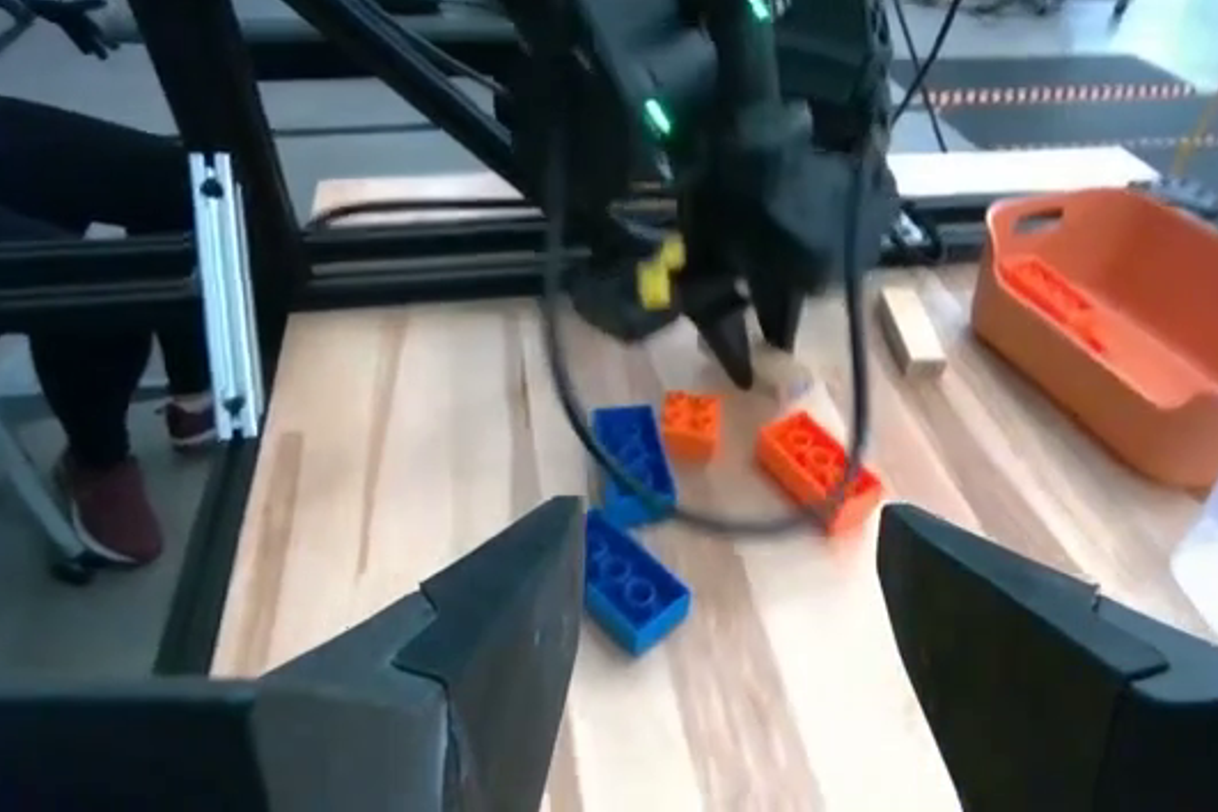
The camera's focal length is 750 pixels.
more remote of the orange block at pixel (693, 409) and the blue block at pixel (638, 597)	The orange block
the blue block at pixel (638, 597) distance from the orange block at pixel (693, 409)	12 centimeters
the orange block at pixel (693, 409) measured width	3 centimeters
